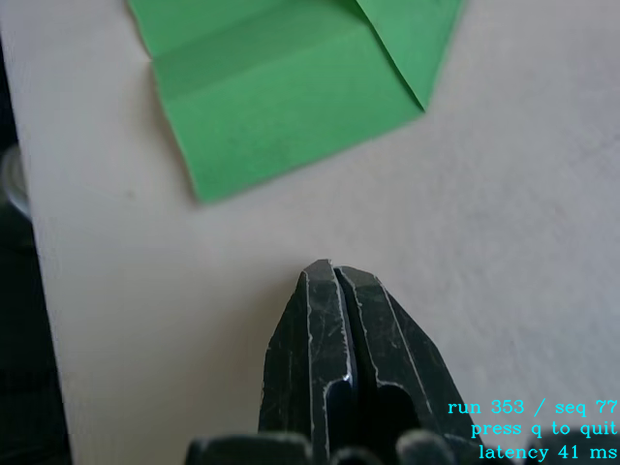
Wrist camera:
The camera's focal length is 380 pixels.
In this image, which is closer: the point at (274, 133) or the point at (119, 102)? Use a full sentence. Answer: In the depth comparison of the point at (274, 133) and the point at (119, 102), the closer one is the point at (274, 133).
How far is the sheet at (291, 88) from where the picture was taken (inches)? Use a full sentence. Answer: Along the camera's viewing axis, the sheet at (291, 88) is 4.9 inches out.
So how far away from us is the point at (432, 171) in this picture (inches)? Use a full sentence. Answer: Looking through the camera, the point at (432, 171) is about 4.5 inches away.
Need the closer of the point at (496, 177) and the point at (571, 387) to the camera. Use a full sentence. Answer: Looking at the point at (496, 177) and the point at (571, 387), the camera sits closer to the point at (571, 387).
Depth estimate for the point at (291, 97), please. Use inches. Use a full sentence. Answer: As far as I can tell, the point at (291, 97) is 4.8 inches from the camera.
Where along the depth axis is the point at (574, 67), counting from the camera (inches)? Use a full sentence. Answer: The camera sees the point at (574, 67) at a depth of 4.7 inches.
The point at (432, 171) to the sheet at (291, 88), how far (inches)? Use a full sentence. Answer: The actual distance between the point at (432, 171) and the sheet at (291, 88) is close to 2.1 inches.
